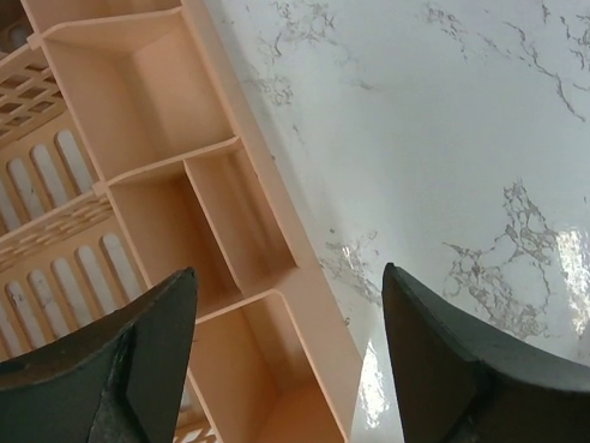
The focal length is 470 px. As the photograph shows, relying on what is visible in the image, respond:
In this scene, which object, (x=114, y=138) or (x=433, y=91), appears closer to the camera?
(x=114, y=138)

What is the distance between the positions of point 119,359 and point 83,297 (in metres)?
0.292

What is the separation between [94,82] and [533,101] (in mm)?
245

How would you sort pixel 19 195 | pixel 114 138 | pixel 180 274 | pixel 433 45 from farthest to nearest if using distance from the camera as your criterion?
pixel 19 195 → pixel 433 45 → pixel 114 138 → pixel 180 274

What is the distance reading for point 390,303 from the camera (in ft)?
0.449

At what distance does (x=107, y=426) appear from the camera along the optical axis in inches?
3.07

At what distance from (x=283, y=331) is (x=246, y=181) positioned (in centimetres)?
10.3

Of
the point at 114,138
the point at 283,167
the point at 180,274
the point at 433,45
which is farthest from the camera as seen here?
the point at 283,167

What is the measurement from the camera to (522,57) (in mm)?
264

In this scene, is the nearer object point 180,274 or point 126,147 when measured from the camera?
point 180,274

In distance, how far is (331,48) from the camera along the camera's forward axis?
0.940ft

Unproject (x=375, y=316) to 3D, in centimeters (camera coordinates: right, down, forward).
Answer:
(5.2, 6.0, 30.1)

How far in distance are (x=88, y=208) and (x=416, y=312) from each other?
0.216 m

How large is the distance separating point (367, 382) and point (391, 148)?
0.152 meters

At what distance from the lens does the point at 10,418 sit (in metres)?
0.052

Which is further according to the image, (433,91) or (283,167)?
(283,167)

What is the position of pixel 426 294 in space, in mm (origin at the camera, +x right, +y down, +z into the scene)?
(32, 18, 116)

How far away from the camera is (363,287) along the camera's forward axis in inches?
11.82

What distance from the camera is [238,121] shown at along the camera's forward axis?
0.263 m

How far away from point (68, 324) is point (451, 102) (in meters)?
0.310

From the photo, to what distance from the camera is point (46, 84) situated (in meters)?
0.280

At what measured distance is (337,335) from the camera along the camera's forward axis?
278 millimetres

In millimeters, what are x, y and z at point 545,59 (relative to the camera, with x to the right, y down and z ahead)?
(140, -91, 261)
